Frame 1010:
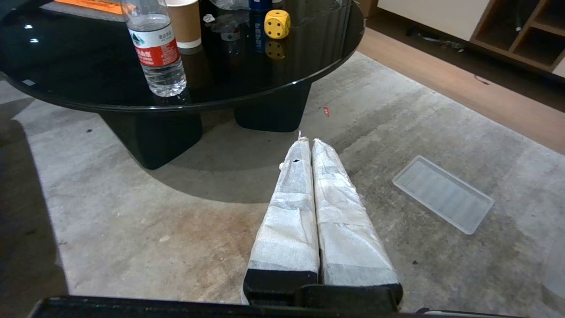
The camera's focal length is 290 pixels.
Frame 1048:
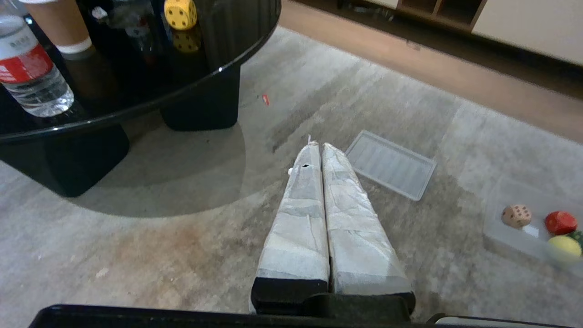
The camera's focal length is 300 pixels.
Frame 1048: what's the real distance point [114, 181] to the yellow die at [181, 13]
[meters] about 0.556 metres
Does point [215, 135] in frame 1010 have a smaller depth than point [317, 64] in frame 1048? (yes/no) yes
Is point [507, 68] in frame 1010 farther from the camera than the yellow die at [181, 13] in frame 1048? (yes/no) yes
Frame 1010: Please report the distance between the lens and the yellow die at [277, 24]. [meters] about 0.630 metres
